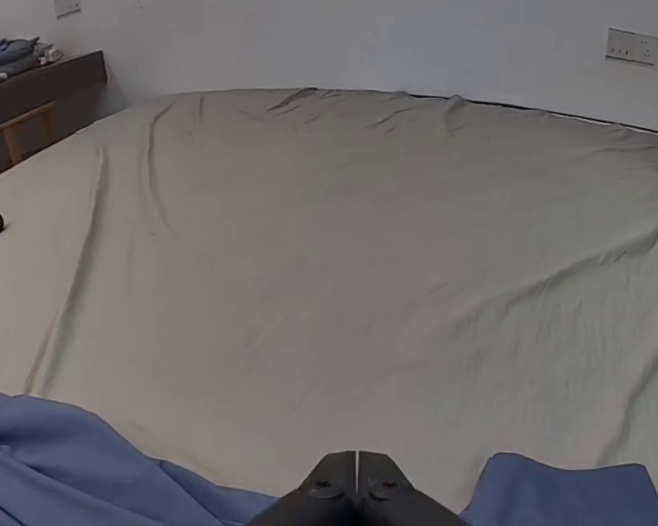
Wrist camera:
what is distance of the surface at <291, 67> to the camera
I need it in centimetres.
146.4 centimeters or so.
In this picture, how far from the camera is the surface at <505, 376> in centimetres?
38.7 centimeters from the camera.
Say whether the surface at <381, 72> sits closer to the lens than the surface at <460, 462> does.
No.
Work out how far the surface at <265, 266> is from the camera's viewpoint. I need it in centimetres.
It's about 57.1 centimeters away.
